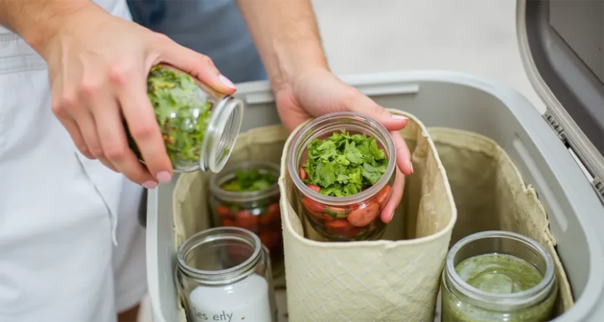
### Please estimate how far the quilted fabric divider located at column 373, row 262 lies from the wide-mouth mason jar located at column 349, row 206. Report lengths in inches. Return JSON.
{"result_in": 3}

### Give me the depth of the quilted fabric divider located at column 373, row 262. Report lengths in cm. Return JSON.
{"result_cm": 67}

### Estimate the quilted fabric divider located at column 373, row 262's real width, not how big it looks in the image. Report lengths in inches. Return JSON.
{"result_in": 6}

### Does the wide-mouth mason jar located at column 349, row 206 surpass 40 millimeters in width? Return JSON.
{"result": true}

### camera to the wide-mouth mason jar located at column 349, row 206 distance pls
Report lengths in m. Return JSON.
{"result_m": 0.73}

